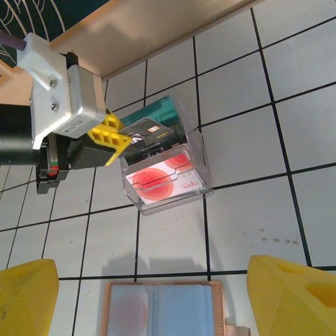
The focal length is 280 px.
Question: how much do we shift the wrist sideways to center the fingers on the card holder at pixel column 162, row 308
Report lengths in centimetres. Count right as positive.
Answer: 1.8

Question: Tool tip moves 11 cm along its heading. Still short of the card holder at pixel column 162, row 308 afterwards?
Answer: Yes

